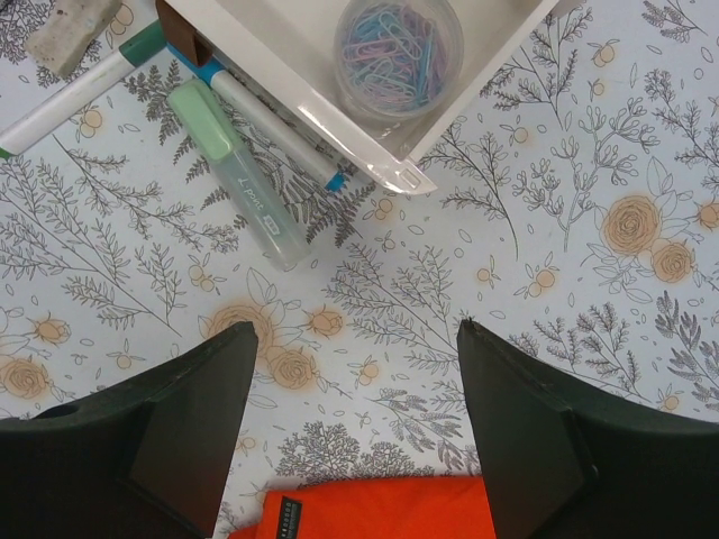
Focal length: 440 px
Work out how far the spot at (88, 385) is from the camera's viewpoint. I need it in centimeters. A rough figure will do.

28

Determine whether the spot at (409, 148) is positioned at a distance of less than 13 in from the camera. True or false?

True.

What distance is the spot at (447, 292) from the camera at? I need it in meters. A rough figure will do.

0.29

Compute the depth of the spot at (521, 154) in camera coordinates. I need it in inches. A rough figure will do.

11

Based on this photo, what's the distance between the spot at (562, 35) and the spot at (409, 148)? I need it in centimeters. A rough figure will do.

14

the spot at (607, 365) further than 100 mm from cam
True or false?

True.

